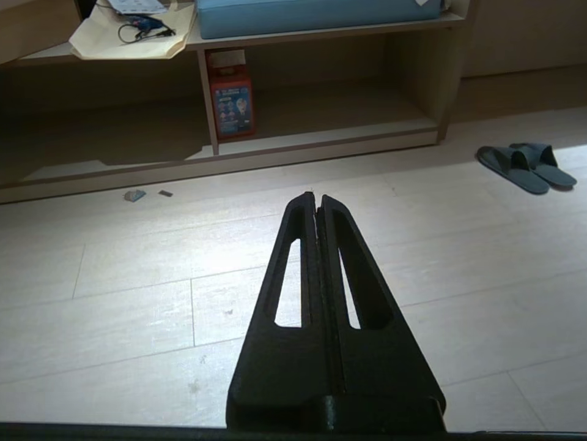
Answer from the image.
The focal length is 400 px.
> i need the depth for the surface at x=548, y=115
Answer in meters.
Close to 1.634 m.
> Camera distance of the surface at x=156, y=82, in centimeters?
154.7 cm.
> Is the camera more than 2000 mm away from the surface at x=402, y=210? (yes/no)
No
